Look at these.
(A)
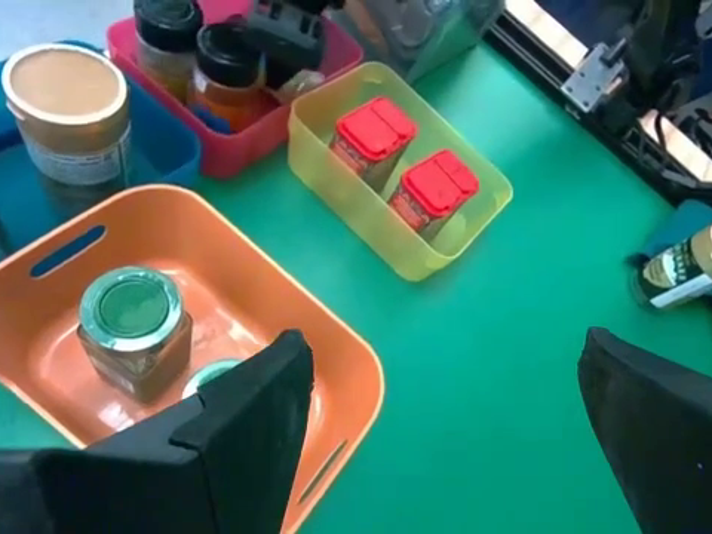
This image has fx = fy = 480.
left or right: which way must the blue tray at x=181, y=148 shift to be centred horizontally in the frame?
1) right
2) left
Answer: 1
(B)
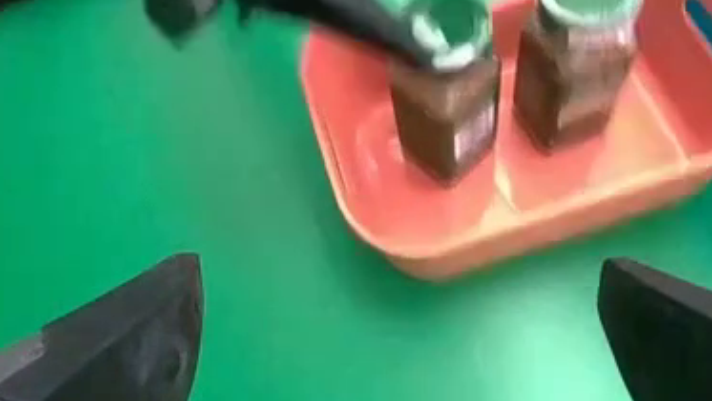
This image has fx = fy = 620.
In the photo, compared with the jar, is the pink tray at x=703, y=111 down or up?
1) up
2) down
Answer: 2
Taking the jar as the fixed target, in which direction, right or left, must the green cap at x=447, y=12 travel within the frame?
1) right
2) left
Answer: 1
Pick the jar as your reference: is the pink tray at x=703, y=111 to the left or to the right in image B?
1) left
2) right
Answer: 2
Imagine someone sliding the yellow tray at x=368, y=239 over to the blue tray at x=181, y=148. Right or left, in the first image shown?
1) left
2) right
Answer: 1
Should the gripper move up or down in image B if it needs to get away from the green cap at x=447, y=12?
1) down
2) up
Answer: 1
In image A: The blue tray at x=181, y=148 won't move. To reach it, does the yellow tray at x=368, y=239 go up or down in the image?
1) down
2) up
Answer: 2
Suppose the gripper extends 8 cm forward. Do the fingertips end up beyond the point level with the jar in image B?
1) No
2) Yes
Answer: 1
